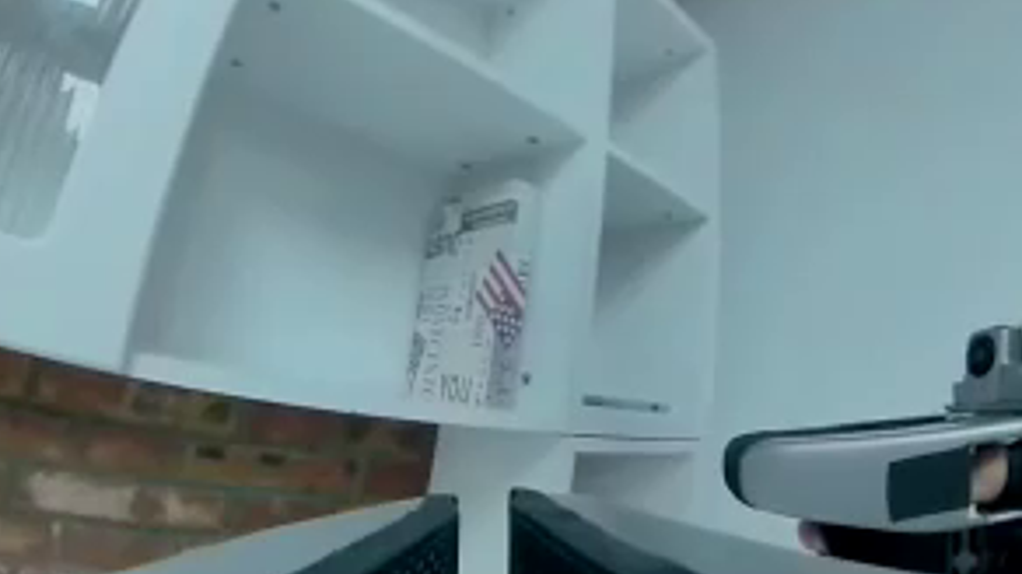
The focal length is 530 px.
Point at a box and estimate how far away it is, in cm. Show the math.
Position in the image: (474, 292)
Endpoints: (464, 410), (483, 186)
Apparent size = √((483 - 464)² + (410 - 186)²) = 225 px
Actual size ≈ 26.0 cm
Depth = focal length × actual size / apparent size = 530 × 26.0 / 225 = 61.2 cm
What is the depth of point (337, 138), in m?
0.651
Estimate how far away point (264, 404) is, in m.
0.615
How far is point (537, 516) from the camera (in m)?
0.097
